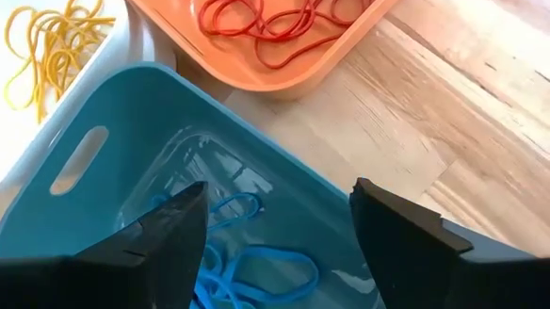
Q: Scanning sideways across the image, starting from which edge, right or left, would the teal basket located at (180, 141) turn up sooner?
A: Left.
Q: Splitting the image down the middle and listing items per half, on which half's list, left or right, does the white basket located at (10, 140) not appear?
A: Right.
